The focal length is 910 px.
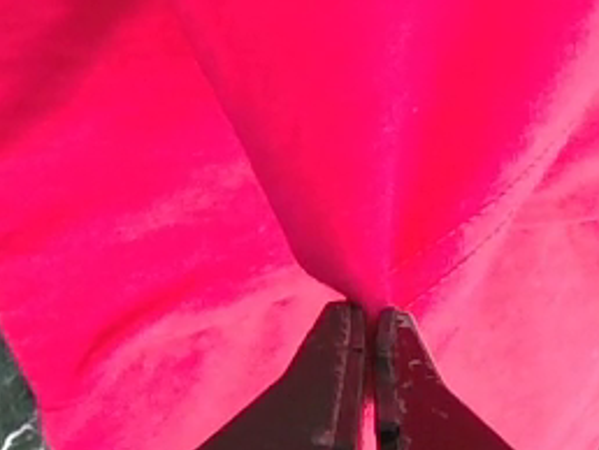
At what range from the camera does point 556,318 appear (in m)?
0.302

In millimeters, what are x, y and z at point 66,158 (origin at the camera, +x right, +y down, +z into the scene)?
(-53, -15, 213)

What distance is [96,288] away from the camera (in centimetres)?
23.1

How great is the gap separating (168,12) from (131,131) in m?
0.029

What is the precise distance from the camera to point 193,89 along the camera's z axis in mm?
217

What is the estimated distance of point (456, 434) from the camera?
0.089 m

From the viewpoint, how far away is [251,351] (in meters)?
0.263

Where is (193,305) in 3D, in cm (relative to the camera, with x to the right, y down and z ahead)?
(-2.7, 2.1, 24.5)

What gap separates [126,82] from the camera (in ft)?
0.689

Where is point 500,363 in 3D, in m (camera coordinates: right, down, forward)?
(0.069, 0.047, 0.305)

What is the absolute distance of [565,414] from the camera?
0.328 m

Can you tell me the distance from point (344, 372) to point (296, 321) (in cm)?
15.6

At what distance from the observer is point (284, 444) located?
87mm

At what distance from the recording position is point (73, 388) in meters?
0.241

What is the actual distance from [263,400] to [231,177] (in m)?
0.135

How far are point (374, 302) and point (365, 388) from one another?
0.044 m
